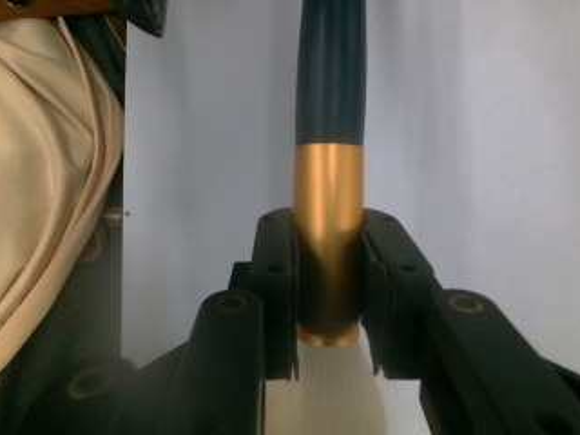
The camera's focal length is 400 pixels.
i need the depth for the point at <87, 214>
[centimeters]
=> The point at <87, 214> lies at roughly 23.5 centimetres from the camera.
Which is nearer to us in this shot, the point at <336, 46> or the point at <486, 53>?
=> In this photo, of the point at <336, 46> and the point at <486, 53>, the one closer to the camera is the point at <336, 46>.
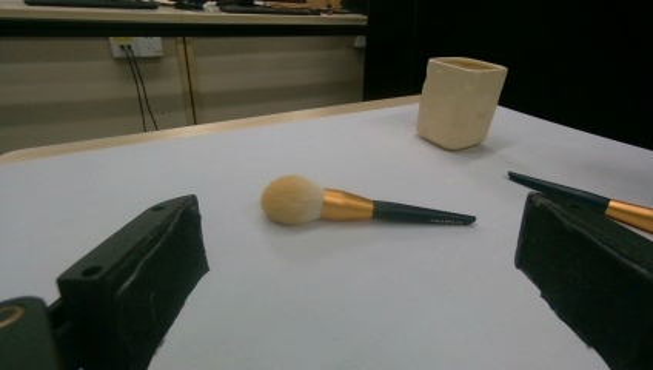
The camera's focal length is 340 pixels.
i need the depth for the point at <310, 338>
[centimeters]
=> The point at <310, 338> lies at roughly 19.8 centimetres from the camera.
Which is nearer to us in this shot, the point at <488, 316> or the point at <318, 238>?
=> In this photo, of the point at <488, 316> and the point at <318, 238>, the one closer to the camera is the point at <488, 316>.
